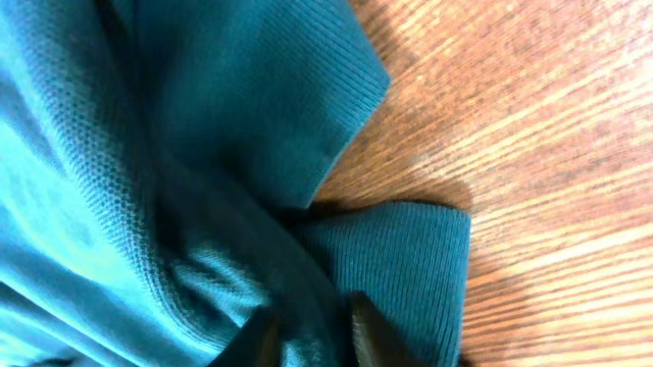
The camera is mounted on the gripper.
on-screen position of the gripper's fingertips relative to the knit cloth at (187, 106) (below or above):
below
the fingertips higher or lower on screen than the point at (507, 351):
higher
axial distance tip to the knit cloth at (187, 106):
1.1 in
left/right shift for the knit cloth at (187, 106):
1.6 in to the left
